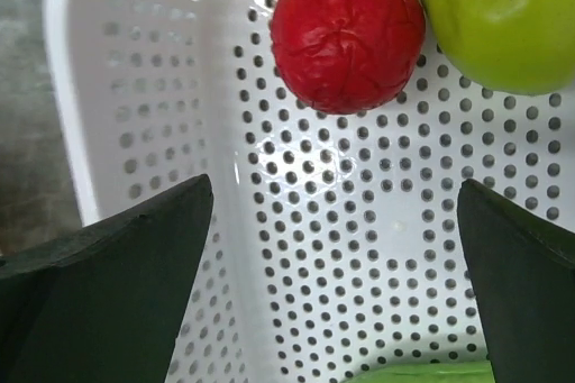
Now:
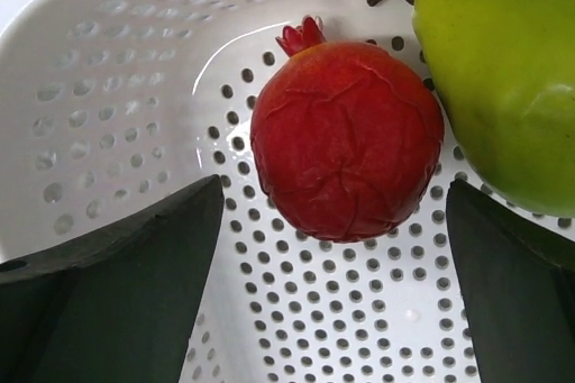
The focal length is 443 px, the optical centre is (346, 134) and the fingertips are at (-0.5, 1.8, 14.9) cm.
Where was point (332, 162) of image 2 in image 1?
[333, 24]
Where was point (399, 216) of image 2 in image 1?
[385, 81]
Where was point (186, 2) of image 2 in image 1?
out of view
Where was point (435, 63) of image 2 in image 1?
out of view
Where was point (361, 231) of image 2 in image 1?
[355, 87]
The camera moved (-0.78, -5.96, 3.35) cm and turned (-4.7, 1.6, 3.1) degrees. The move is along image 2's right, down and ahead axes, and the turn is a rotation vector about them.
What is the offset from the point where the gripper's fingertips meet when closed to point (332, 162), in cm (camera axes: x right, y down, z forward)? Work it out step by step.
Same point in image 1: (333, 24)
Lens distortion: small
With the camera's turn undone = (333, 24) rotated by (4.7, -1.6, -3.1) degrees = (313, -14)
Disparity in y = -14 − 162 = -176 px
Pixels from centre = -14 − 134 = -148 px
Depth = (focal length × move down − pixels from centre × move ahead) / disparity = (443 × (-5.96) − (-148) × 3.35) / (-176) = (-2640.28 − (-495.8)) / (-176) = -2144.48 / (-176) = 12.2 cm
Right of the camera = (x − centre x) × depth / focal length = (332 − 346) × 12.2 / 443 = -0.4 cm
Down from the camera = (y − centre y) × depth / focal length = (162 − 134) × 12.2 / 443 = 0.8 cm
Offset = (right, down, depth) − fingertips = (-0.4, 0.8, 12.2) − (-0.5, 1.8, 14.9) = (0.1, -1.0, -2.7) cm
Between the fingers? no
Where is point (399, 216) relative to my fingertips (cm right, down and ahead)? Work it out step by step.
Same point in image 1: (385, 81)
Lens distortion: small
With the camera's turn undone = (385, 81) rotated by (4.7, -1.6, -3.1) degrees = (369, 42)
Disparity in y = 42 − 216 = -174 px
Pixels from centre = 42 − 134 = -92 px
Depth = (focal length × move down − pixels from centre × move ahead) / disparity = (443 × (-5.96) − (-92) × 3.35) / (-174) = (-2640.28 − (-308.2)) / (-174) = -2332.08 / (-174) = 13.4 cm
Right of the camera = (x − centre x) × depth / focal length = (399 − 346) × 13.4 / 443 = 1.6 cm
Down from the camera = (y − centre y) × depth / focal length = (216 − 134) × 13.4 / 443 = 2.5 cm
Offset = (right, down, depth) − fingertips = (1.6, 2.5, 13.4) − (-0.5, 1.8, 14.9) = (2.1, 0.7, -1.5) cm
Between the fingers? maybe
